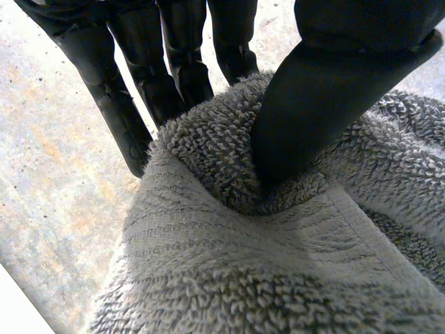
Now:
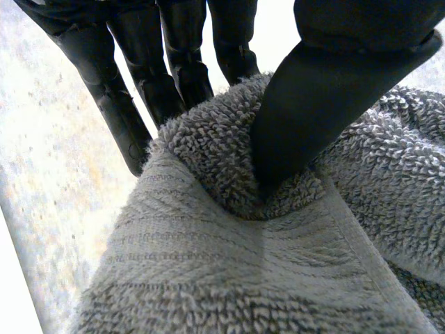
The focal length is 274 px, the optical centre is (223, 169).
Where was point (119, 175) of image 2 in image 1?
[77, 143]
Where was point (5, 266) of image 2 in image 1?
out of view
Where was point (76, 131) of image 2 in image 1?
[17, 107]
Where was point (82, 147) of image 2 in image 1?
[28, 123]
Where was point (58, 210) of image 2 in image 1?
[20, 194]
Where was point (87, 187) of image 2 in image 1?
[46, 163]
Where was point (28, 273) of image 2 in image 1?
[7, 262]
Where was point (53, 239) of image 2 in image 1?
[24, 223]
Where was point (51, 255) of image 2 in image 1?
[27, 239]
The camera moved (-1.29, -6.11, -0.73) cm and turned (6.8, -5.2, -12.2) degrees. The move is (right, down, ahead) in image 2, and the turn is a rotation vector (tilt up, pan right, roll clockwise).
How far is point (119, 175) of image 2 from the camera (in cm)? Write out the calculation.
In image 1: (77, 143)
Lens distortion: small
Without the rotation = (77, 143) rotated by (-6.8, 5.2, 12.2) degrees = (114, 150)
Shift in y = 150 - 175 = -25 px
Pixels from centre = 150 - 169 = -19 px
Depth = (focal length * move down - pixels from centre * move ahead) / shift = (274 * (-6.11) - (-19) * (-0.73)) / (-25) = (-1674.14 - 13.87) / (-25) = -1688.01 / (-25) = 67.5 cm
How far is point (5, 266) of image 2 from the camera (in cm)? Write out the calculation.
In image 1: out of view, so can't triangulate
Depth ~ 58.8 cm
